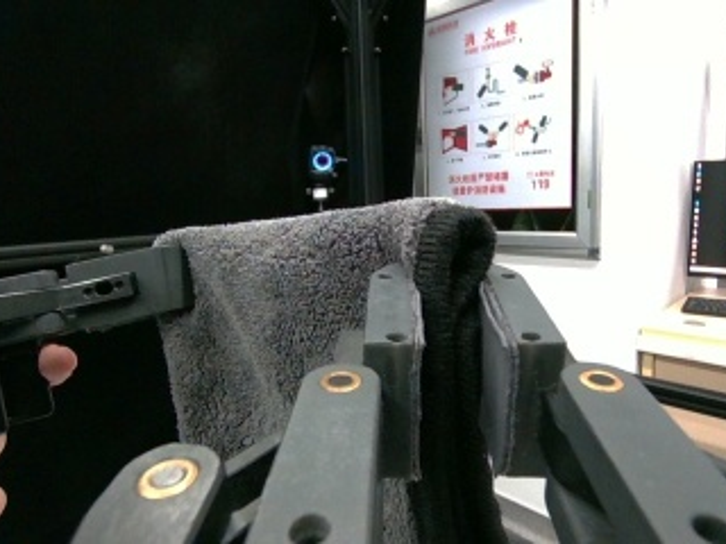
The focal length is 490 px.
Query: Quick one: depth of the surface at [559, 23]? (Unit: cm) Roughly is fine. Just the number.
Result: 125
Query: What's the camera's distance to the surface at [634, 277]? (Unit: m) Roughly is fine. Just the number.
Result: 1.30
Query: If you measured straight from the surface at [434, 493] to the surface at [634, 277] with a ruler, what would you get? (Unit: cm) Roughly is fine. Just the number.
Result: 141
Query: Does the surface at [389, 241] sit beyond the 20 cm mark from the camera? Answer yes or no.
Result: No
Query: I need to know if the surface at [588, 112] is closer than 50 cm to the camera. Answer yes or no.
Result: No
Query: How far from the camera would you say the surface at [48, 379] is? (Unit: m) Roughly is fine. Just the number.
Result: 0.20
